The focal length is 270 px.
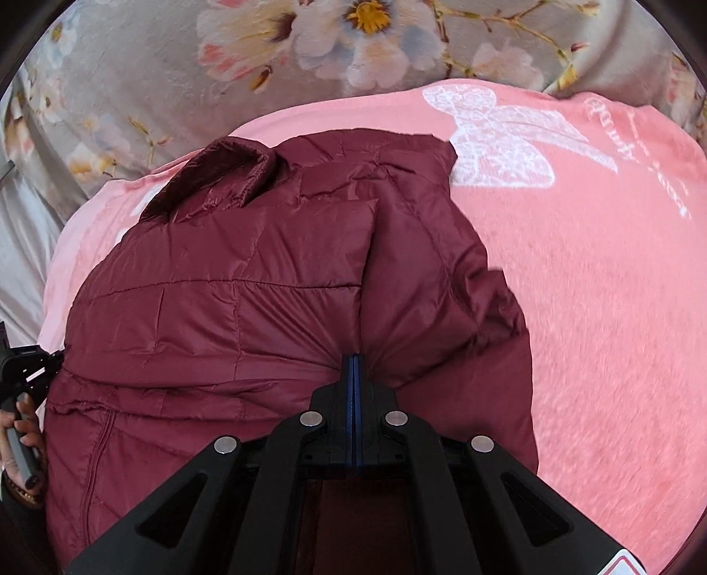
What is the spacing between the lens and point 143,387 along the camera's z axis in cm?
12.7

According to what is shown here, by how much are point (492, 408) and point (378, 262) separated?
85 millimetres

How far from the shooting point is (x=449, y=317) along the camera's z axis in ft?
0.377

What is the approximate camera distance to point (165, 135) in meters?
0.381

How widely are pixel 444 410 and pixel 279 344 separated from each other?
0.081 meters

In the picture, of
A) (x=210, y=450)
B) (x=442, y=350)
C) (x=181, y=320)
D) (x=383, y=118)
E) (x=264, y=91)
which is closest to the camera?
(x=210, y=450)

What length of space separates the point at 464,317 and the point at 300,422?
8.0cm

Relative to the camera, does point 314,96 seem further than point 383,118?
Yes

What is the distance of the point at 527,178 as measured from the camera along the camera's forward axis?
174 mm

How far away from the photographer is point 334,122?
0.306m

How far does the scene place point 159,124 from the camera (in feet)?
1.159

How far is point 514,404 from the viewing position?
3.59 inches

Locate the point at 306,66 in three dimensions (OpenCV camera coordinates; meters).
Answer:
(-0.076, -0.358, 0.309)

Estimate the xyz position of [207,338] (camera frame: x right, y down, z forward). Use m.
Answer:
(-0.081, 0.023, 0.133)

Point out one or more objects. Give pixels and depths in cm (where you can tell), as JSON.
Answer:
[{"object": "pink blanket", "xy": [597, 287]}, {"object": "maroon quilted jacket", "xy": [264, 287], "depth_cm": 13.7}, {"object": "grey floral cover", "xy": [131, 89]}]

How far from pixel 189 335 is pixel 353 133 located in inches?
8.69

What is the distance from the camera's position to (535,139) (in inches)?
7.99

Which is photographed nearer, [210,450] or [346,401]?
[210,450]
